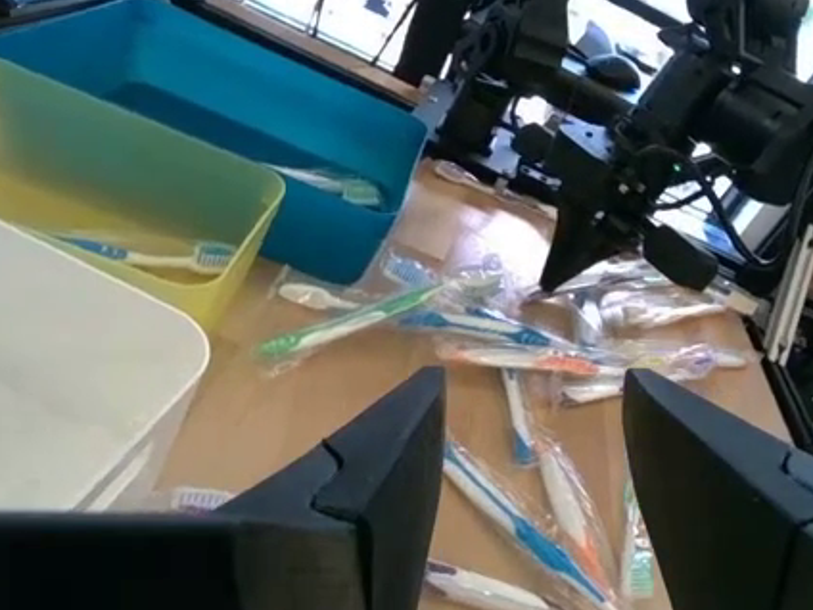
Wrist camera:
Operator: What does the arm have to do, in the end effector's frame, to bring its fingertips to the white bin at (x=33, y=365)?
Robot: The gripper should go 199 mm left, 66 mm down and 137 mm forward.
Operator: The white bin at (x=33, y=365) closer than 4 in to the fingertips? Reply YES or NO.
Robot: NO
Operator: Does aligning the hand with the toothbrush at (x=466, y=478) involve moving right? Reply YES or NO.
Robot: NO
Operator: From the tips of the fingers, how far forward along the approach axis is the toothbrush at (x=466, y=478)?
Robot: Around 179 mm to go.
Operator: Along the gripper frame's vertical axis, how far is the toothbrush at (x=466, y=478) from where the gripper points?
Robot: You'd move 154 mm down.
